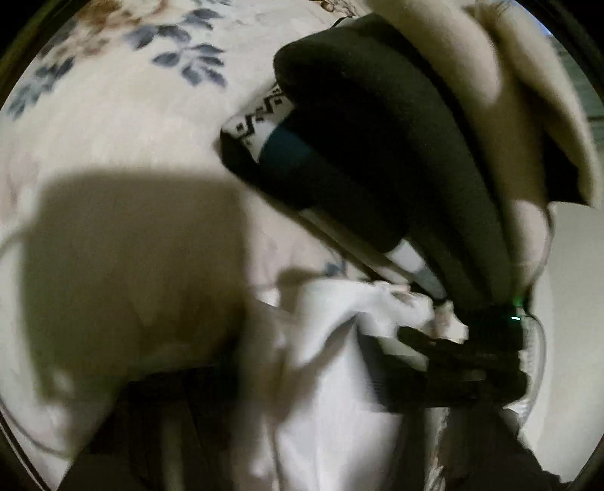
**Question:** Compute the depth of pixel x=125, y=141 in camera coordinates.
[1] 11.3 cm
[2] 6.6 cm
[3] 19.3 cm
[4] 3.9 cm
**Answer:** [2] 6.6 cm

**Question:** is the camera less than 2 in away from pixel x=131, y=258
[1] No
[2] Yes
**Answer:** [1] No

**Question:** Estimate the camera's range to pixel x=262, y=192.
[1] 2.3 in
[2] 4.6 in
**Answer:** [2] 4.6 in

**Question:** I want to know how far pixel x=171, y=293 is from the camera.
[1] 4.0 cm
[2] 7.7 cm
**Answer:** [2] 7.7 cm

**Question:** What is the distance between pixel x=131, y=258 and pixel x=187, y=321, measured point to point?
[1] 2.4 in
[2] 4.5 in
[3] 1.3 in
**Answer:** [3] 1.3 in

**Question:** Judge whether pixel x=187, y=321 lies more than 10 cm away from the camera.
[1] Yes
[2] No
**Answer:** [2] No

